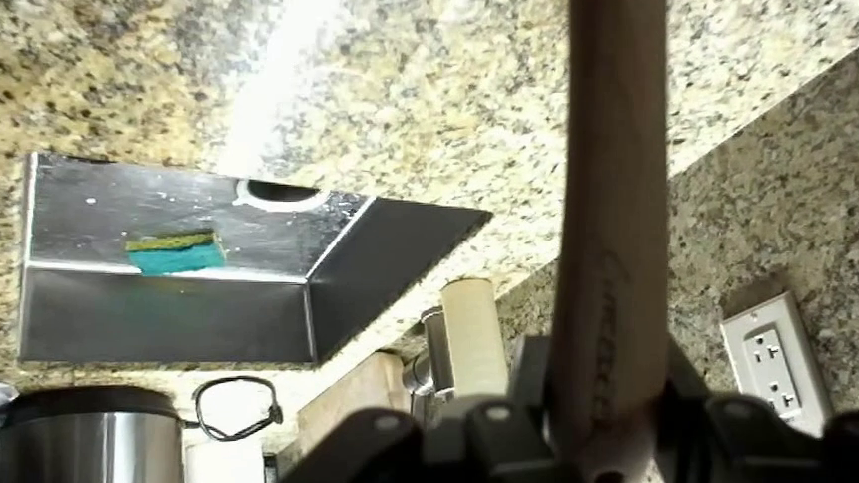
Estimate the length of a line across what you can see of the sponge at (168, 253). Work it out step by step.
True size ≈ 11.8 cm
Edges: (129, 259), (218, 247)
Apparent size = √((218 - 129)² + (259 - 247)²) = 90 px
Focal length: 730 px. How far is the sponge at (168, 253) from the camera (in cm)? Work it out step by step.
Depth = focal length × true size / apparent size = 730 × 11.8 / 90 = 95.7 cm
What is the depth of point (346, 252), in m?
1.04
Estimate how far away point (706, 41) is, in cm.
50.2
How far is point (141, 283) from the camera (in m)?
1.05
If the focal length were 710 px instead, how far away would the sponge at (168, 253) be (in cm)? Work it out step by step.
Depth = focal length × true size / apparent size = 710 × 11.8 / 90 = 93.1 cm
